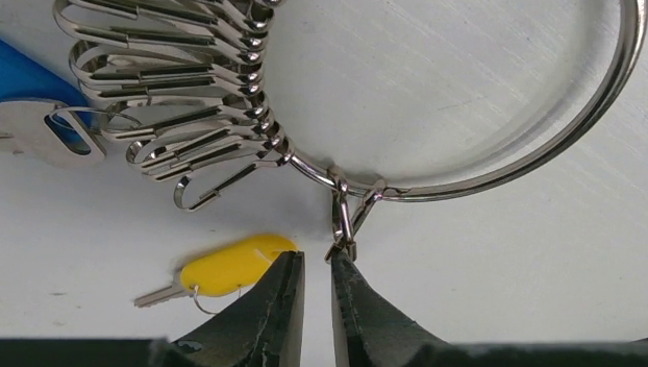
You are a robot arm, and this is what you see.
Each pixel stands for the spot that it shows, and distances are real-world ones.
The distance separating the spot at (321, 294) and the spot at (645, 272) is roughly 0.135 meters.
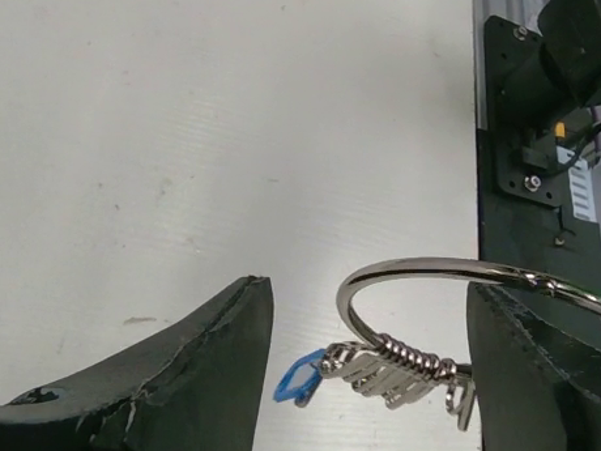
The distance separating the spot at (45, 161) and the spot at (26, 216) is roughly 0.036 meters.
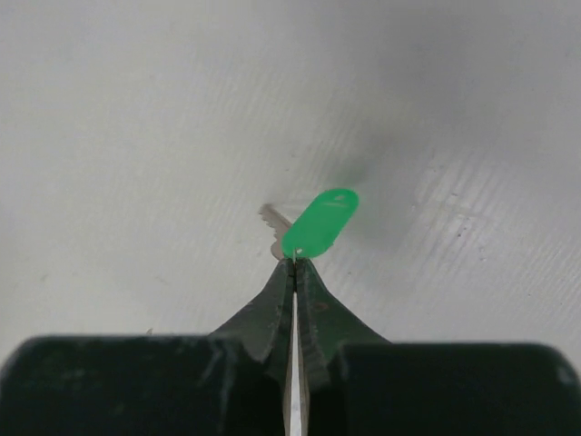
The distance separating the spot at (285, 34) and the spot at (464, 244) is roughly 0.126 meters.
